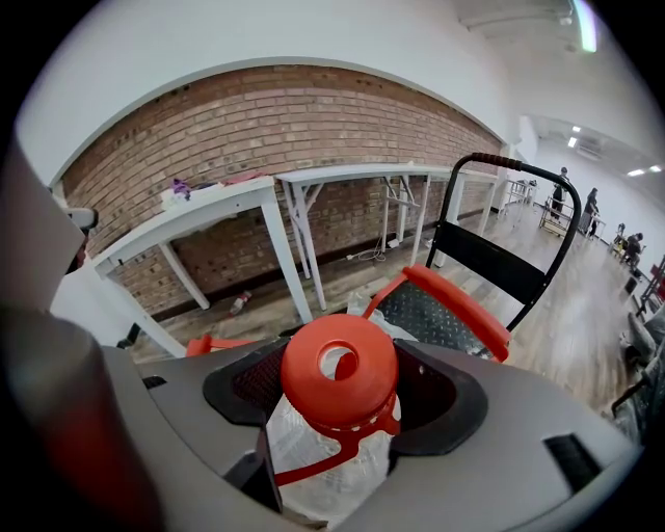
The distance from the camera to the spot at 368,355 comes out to 69 mm.
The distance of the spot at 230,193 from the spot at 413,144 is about 1476 mm.
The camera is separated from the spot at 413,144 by 1097 mm.
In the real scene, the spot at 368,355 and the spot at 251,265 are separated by 1196 mm, point to point.
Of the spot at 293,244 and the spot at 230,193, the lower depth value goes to the spot at 230,193.
